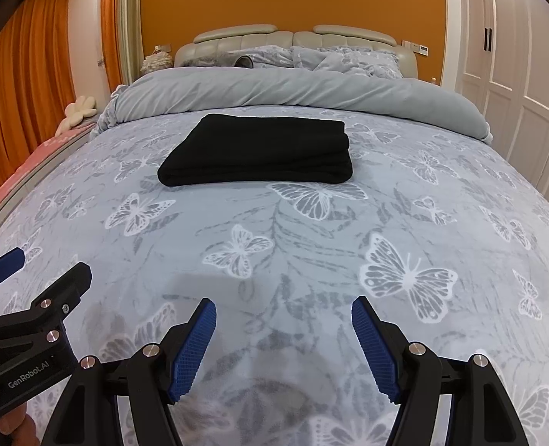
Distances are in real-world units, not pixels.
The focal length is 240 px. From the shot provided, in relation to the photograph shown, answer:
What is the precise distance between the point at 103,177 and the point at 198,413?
521 millimetres

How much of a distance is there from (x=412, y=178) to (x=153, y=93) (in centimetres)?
104.4

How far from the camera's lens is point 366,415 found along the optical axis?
11.6 centimetres

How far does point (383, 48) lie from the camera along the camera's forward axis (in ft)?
4.07

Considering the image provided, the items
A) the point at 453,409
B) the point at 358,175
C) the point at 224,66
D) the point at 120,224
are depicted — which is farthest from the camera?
the point at 224,66

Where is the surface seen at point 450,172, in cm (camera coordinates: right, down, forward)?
(36.8, -11.6, 39.5)

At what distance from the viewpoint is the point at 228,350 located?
0.539 feet

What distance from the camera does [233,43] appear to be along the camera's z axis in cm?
136.0

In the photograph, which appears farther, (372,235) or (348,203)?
(348,203)

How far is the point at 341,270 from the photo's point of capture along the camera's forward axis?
0.727 feet

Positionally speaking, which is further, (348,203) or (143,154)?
(143,154)

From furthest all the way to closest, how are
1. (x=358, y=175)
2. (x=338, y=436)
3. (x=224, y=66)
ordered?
(x=224, y=66)
(x=358, y=175)
(x=338, y=436)

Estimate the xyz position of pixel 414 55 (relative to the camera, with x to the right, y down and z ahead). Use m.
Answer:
(1.038, -1.314, 1.244)

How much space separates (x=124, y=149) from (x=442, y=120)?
1.06 m

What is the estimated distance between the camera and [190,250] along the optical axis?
9.87 inches

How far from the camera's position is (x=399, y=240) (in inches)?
9.74

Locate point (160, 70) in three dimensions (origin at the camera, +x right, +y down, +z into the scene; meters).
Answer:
(-0.617, -0.833, 0.982)

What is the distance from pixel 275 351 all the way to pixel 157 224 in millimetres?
222

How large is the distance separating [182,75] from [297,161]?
951mm

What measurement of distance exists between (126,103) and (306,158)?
3.349 ft

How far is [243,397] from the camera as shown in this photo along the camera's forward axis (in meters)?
0.14

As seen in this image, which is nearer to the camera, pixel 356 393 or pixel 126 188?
pixel 356 393

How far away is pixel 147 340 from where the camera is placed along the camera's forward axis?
0.554 feet
